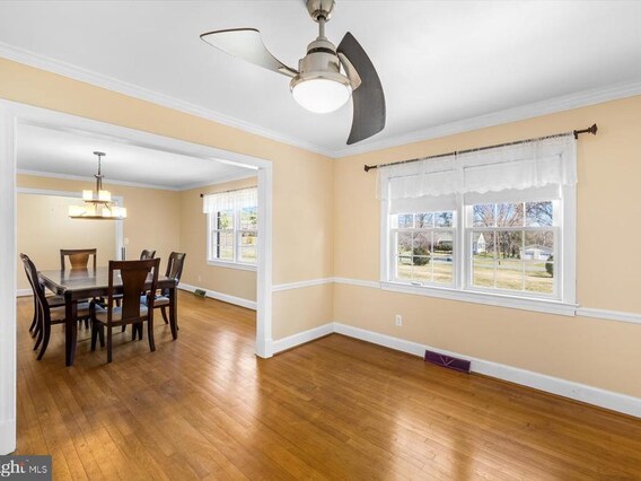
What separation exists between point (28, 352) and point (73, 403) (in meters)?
1.65

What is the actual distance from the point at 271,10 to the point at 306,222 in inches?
99.2

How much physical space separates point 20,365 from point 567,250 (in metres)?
5.32

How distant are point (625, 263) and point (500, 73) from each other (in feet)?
5.76

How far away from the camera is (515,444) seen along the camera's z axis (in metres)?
1.96

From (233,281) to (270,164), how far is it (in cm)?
326

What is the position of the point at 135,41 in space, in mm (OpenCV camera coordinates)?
(-1110, -1205, 1907)

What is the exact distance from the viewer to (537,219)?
2.70 meters

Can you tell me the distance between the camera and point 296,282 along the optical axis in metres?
3.81

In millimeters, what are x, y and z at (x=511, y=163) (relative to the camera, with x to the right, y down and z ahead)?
(1779, -717, 2748)

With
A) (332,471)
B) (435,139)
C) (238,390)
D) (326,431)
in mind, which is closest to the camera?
(332,471)

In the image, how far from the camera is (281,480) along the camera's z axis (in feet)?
5.66

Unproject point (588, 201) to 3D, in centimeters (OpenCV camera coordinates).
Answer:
(222, -32, 242)

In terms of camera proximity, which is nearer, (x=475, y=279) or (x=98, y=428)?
(x=98, y=428)

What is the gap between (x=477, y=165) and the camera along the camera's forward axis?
2956 mm

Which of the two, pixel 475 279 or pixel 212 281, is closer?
pixel 475 279

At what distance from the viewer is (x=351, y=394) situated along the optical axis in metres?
2.63

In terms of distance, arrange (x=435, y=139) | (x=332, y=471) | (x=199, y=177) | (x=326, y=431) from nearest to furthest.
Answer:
(x=332, y=471), (x=326, y=431), (x=435, y=139), (x=199, y=177)

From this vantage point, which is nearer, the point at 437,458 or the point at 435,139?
the point at 437,458

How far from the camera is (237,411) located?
2.41 meters

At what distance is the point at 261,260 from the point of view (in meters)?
3.49

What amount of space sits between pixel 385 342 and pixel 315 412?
158 cm

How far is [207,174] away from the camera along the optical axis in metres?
5.97
